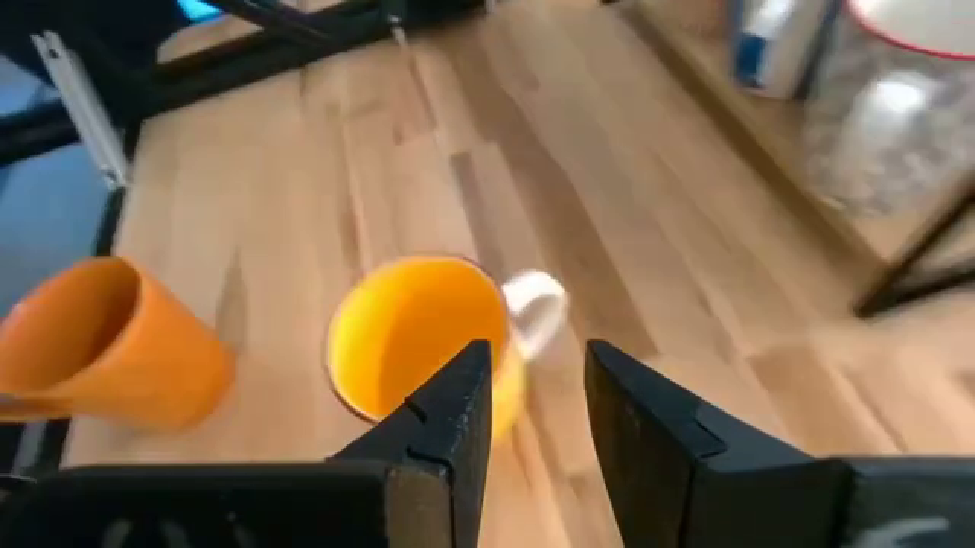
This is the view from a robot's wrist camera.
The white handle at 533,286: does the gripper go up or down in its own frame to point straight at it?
down
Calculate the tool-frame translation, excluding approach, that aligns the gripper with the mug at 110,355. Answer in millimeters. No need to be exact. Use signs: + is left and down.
[213, 74]
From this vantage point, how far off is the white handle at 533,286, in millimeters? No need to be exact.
247
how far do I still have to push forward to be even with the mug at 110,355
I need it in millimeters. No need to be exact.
129
